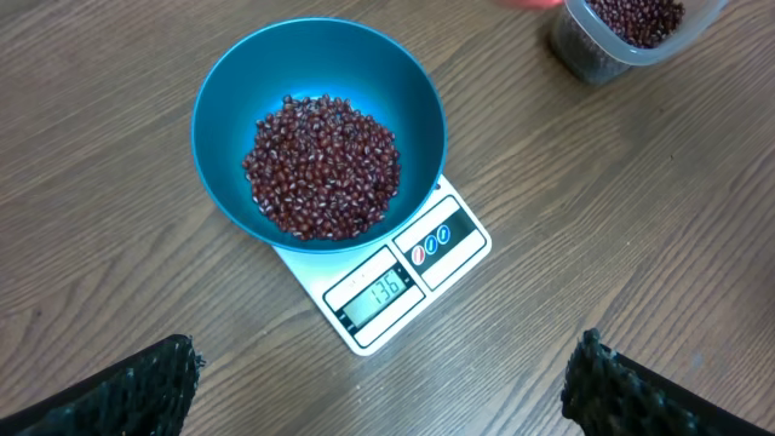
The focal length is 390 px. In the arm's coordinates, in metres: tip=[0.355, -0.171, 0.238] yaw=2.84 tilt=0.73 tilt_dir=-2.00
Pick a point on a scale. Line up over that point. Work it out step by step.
Scale: pixel (400, 273)
Going straight down, the gripper lands at: (355, 335)
Offset right in the image ~ 0.036 m
Offset up in the image ~ 0.050 m
Image right, in the arm's axes = (cos(yaw), sin(yaw)) = (cos(2.84), sin(2.84)) = (-0.955, 0.297)
Image up, in the arm's axes = (-sin(yaw), cos(yaw)) = (-0.297, -0.955)
Move = offset right * image right + offset up * image up = 0.036 * (-0.955, 0.297) + 0.050 * (-0.297, -0.955) = (-0.049, -0.037) m
Goal = tip + move = (0.355, -0.171) + (-0.049, -0.037) = (0.306, -0.208) m
Distance to move = sqrt((-0.049)**2 + (-0.037)**2) = 0.061 m
Lined up already (within 0.02 m)? 0.061 >= 0.02, so no
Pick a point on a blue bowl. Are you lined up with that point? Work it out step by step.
Blue bowl: pixel (412, 109)
Going straight down, the gripper lands at: (355, 335)
Offset right in the image ~ 0.037 m
Offset up in the image ~ 0.168 m
Image right, in the arm's axes = (cos(yaw), sin(yaw)) = (cos(2.84), sin(2.84)) = (-0.955, 0.297)
Image up, in the arm's axes = (-sin(yaw), cos(yaw)) = (-0.297, -0.955)
Move = offset right * image right + offset up * image up = 0.037 * (-0.955, 0.297) + 0.168 * (-0.297, -0.955) = (-0.085, -0.149) m
Goal = tip + move = (0.355, -0.171) + (-0.085, -0.149) = (0.270, -0.320) m
Distance to move = sqrt((-0.085)**2 + (-0.149)**2) = 0.172 m
Lined up (within 0.02 m)? 0.172 >= 0.02, so no
